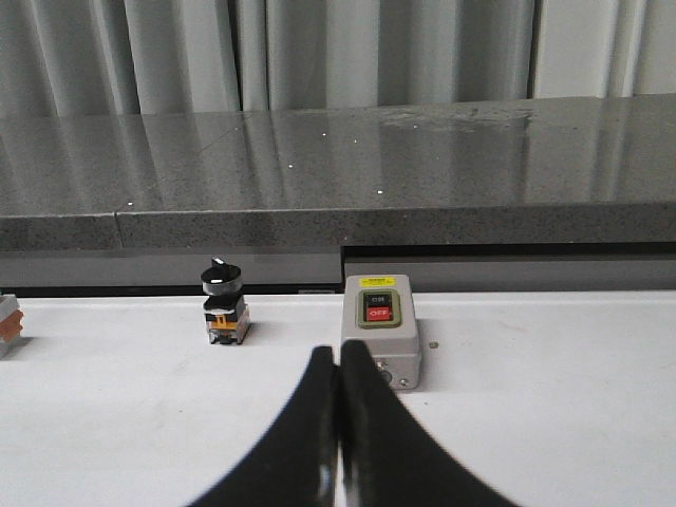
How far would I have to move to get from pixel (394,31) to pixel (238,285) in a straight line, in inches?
It's about 30.9 in.
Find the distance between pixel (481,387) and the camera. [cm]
About 39.6 cm from the camera.
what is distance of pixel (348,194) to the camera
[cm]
Depth: 54.0 cm.
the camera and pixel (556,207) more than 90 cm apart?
no
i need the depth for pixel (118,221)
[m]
0.520 m, roughly.
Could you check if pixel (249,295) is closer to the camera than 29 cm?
no
